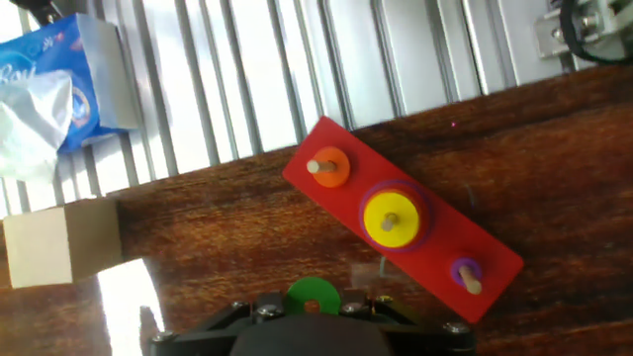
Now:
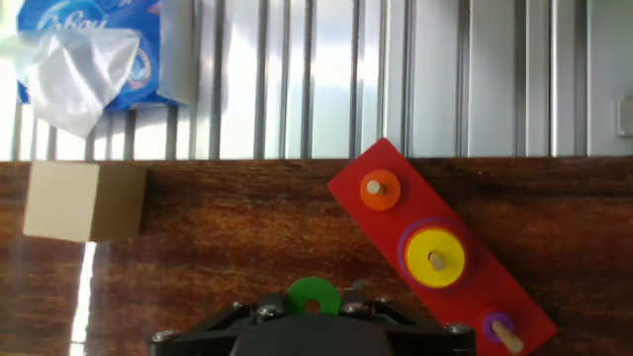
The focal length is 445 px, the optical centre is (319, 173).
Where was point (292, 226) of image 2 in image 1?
[261, 222]
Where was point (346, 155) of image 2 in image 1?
[295, 142]
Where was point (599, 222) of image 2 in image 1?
[543, 148]
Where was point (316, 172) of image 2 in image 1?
[270, 164]
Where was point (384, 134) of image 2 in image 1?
[325, 113]
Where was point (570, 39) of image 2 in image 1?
out of view
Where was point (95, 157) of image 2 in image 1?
[65, 200]
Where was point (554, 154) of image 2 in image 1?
[486, 92]
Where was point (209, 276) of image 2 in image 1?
[196, 287]
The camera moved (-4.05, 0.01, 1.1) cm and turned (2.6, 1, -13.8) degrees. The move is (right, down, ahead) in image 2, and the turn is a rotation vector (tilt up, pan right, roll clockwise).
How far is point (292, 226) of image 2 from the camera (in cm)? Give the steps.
In image 1: (261, 222)
Lens distortion: small
Without the rotation = (261, 222) rotated by (-2.6, -1, 13.8) degrees = (240, 226)
Parallax in x = 240 − 292 = -52 px
Pixels from centre = 240 − 319 = -79 px
Depth = (focal length × move right − pixels from centre × move ahead) / parallax = (445 × (-4.05) − (-79) × 1.1) / (-52) = (-1802.25 − (-86.9)) / (-52) = -1715.35 / (-52) = 33.0 cm
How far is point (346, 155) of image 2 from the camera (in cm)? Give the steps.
In image 1: (295, 142)
Lens distortion: small
Without the rotation = (295, 142) rotated by (-2.6, -1, 13.8) degrees = (293, 156)
Parallax in x = 293 − 346 = -53 px
Pixels from centre = 293 − 319 = -26 px
Depth = (focal length × move right − pixels from centre × move ahead) / parallax = (445 × (-4.05) − (-26) × 1.1) / (-53) = (-1802.25 − (-28.6)) / (-53) = -1773.65 / (-53) = 33.5 cm
